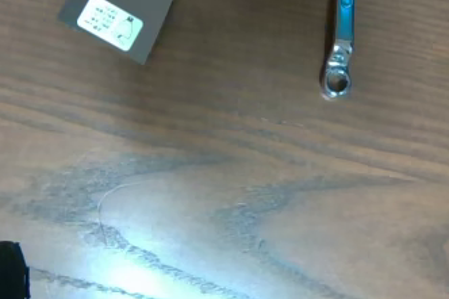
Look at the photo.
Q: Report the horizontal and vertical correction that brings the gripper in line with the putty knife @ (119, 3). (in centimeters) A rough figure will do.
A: You'd go 6 cm left and 2 cm up.
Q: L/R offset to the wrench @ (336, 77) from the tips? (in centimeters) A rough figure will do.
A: Maybe 5 cm right.
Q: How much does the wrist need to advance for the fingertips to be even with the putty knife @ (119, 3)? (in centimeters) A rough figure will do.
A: Roughly 16 cm ahead of the tips.
